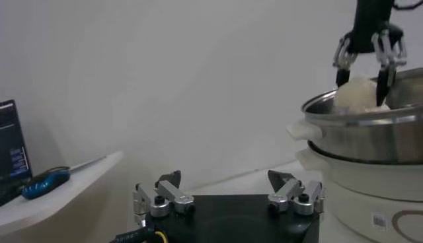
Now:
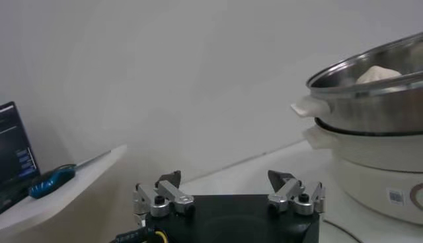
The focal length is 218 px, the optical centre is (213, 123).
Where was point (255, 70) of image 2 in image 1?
[254, 90]
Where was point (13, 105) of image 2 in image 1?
[13, 104]
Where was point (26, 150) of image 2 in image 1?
[19, 150]
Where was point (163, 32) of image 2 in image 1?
[169, 46]
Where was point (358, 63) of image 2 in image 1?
hidden
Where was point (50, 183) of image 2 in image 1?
[44, 184]
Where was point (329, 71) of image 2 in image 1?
[323, 97]
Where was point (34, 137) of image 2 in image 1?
[29, 136]
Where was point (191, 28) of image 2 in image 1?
[196, 45]
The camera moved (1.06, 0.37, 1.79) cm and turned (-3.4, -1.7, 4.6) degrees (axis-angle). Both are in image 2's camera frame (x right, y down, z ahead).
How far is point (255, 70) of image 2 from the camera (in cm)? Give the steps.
Same point in image 1: (254, 90)
Lens distortion: small
Without the rotation = (254, 90) rotated by (3.4, 1.7, -4.6) degrees = (258, 73)
Parallax in x = 258 - 255 = 3 px, too small to triangulate
Depth by eye ~ 65.4 cm
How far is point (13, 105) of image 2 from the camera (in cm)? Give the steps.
Same point in image 1: (13, 104)
Lens distortion: small
Without the rotation = (13, 104) rotated by (3.4, 1.7, -4.6) degrees = (22, 107)
Parallax in x = 22 - 13 = 9 px, too small to triangulate
Depth by eye ~ 64.3 cm
